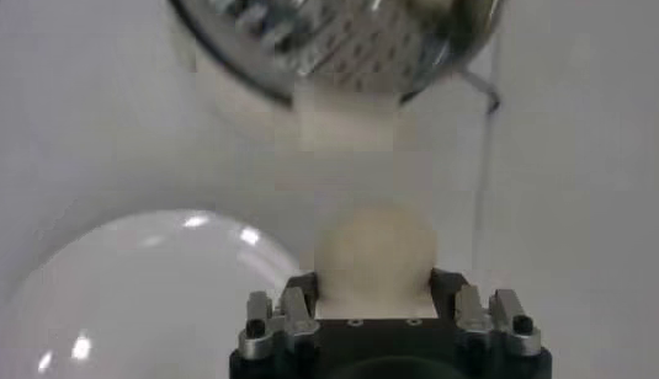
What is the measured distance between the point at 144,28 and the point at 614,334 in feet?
1.872

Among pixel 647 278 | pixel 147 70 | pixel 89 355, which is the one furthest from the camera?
pixel 147 70

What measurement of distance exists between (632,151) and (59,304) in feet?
1.897

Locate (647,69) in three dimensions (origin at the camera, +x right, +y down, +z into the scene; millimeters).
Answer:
(330, -125, 395)

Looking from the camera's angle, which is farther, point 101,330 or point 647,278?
point 101,330

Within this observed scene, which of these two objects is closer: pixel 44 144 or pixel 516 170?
pixel 44 144

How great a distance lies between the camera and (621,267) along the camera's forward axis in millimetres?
365

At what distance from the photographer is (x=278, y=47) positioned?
1.128 feet

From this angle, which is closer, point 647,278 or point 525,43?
point 647,278

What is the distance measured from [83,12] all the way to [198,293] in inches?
12.59

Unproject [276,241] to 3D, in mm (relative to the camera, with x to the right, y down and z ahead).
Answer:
(-61, 61, 482)

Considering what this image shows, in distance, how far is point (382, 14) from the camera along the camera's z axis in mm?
380

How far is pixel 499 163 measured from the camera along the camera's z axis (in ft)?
1.821

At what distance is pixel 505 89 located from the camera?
587 millimetres

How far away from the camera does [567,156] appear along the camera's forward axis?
0.449 meters

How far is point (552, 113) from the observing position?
19.21 inches

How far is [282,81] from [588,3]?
0.426 meters

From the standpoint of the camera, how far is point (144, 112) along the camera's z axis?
45.0 centimetres

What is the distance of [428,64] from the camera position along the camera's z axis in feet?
1.278

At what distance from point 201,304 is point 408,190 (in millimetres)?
288

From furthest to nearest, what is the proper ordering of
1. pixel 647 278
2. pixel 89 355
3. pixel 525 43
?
pixel 525 43, pixel 89 355, pixel 647 278

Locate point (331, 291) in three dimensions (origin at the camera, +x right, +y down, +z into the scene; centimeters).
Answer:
(0.2, 5.5, 22.2)

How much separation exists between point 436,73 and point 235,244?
0.271 m
